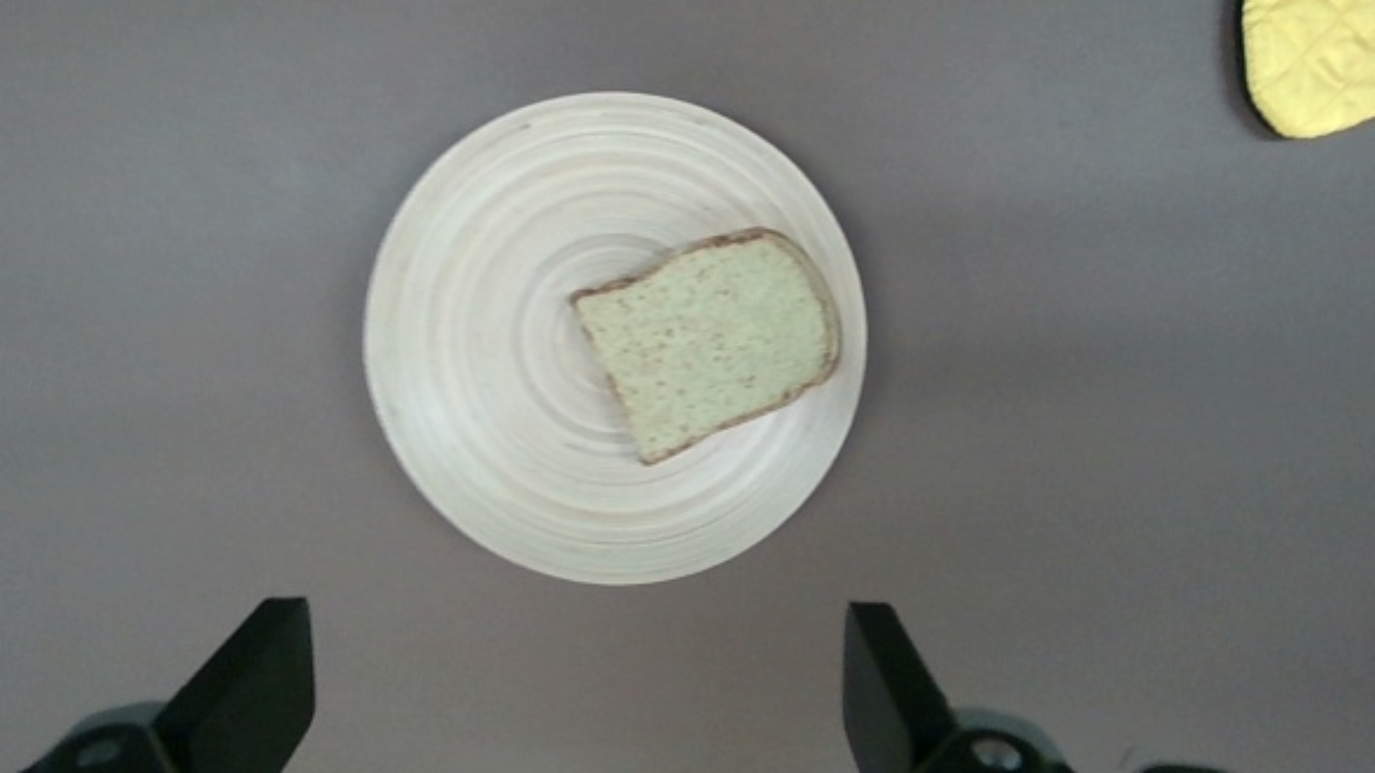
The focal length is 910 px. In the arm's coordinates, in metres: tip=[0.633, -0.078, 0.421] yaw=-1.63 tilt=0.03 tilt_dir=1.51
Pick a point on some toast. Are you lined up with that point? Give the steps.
Toast: pixel (710, 342)
Spot straight below the gripper: (636, 359)
Gap right in the image ≈ 0.046 m
Gap up in the image ≈ 0.010 m
Image right, in the arm's axes = (cos(yaw), sin(yaw)) = (cos(-1.63), sin(-1.63)) = (-0.059, -0.998)
Image up, in the arm's axes = (-sin(yaw), cos(yaw)) = (0.998, -0.059)
Move = gap right × image right + gap up × image up = 0.046 × (-0.059, -0.998) + 0.010 × (0.998, -0.059) = (0.007, -0.046) m
Target = tip + move = (0.633, -0.078) + (0.007, -0.046) = (0.640, -0.124) m
Length of the move = √(0.007² + (-0.046)²) = 0.047 m
Lined up (within 0.02 m)? 0.047 ≥ 0.02, so no
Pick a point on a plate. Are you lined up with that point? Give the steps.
Plate: pixel (489, 349)
Spot straight below the gripper: (636, 359)
Gap right in the image ≈ -0.092 m
Gap up in the image ≈ 0.006 m
Image right, in the arm's axes = (cos(yaw), sin(yaw)) = (cos(-1.63), sin(-1.63)) = (-0.059, -0.998)
Image up, in the arm's axes = (-sin(yaw), cos(yaw)) = (0.998, -0.059)
Move = gap right × image right + gap up × image up = -0.092 × (-0.059, -0.998) + 0.006 × (0.998, -0.059) = (0.011, 0.091) m
Target = tip + move = (0.633, -0.078) + (0.011, 0.091) = (0.644, 0.013) m
Length of the move = √(0.011² + 0.091²) = 0.092 m
Lined up (within 0.02 m)? 0.092 ≥ 0.02, so no
